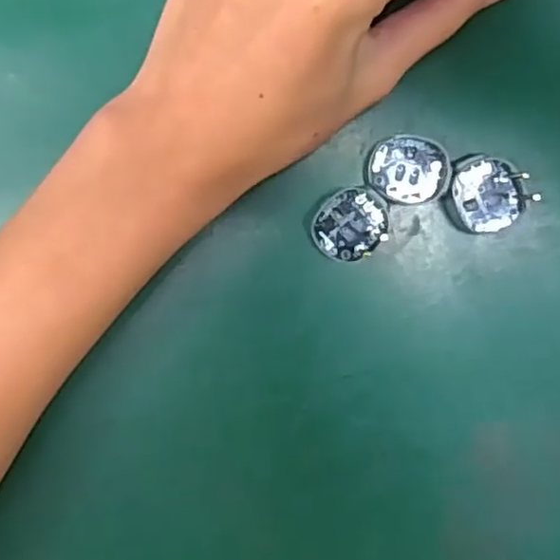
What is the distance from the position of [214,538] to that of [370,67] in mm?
185

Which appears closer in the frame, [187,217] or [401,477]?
[187,217]

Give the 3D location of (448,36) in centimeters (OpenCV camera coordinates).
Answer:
(5.8, -8.5, 23.1)

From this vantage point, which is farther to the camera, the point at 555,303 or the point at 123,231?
the point at 555,303

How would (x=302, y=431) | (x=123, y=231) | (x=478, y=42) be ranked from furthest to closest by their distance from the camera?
(x=302, y=431), (x=478, y=42), (x=123, y=231)

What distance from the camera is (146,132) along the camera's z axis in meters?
0.214

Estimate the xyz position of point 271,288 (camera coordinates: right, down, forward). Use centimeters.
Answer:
(-0.4, 0.2, 25.7)

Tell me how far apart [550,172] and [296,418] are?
13.1cm

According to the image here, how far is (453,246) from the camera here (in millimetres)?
257

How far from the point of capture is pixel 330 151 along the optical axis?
248mm

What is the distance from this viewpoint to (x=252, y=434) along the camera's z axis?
266mm

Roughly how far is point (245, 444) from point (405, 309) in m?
0.080

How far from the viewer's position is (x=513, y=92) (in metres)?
0.247

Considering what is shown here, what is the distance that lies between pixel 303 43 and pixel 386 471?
16.4 centimetres

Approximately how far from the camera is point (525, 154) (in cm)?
25.3

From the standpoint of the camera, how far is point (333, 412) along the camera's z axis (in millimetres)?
265

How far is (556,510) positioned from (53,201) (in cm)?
21.4

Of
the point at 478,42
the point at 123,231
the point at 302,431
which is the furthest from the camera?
the point at 302,431

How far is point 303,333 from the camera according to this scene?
0.261 meters

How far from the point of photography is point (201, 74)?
0.204 metres

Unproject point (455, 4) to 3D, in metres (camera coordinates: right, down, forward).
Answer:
(0.060, -0.096, 0.228)
